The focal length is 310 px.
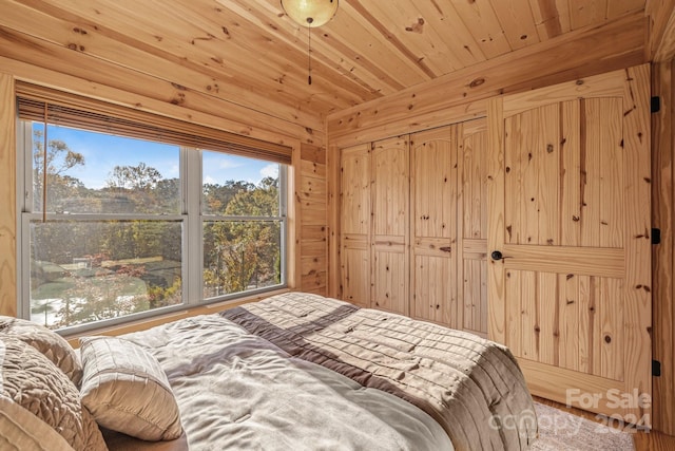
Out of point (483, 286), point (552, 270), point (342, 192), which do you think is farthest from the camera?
point (342, 192)

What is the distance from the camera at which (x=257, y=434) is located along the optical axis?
85 cm

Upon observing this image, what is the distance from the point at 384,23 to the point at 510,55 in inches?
43.9

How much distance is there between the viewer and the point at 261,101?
3076mm

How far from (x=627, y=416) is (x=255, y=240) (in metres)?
3.08

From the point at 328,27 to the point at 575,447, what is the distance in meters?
2.96

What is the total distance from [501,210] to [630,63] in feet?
3.93

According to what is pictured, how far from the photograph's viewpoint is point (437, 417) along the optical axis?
37.1 inches

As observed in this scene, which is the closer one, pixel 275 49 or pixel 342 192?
pixel 275 49

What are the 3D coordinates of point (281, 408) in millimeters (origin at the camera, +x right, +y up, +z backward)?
(-175, -566, -959)

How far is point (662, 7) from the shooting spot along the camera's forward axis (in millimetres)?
1545

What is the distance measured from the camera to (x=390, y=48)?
2391 mm

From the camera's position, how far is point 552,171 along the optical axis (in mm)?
2172

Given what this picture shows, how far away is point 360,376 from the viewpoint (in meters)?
1.15

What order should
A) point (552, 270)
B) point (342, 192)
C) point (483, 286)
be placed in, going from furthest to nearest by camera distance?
1. point (342, 192)
2. point (483, 286)
3. point (552, 270)

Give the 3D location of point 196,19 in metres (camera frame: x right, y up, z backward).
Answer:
(-0.92, 1.35, -2.02)

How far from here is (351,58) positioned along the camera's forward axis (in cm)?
253

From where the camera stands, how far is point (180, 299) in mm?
2625

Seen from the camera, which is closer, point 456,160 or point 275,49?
point 275,49

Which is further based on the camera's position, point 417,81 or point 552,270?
point 417,81

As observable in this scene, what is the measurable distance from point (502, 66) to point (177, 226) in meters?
3.00

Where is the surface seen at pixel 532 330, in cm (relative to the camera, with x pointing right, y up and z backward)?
(141, -76, -224)

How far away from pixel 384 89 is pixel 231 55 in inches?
57.5
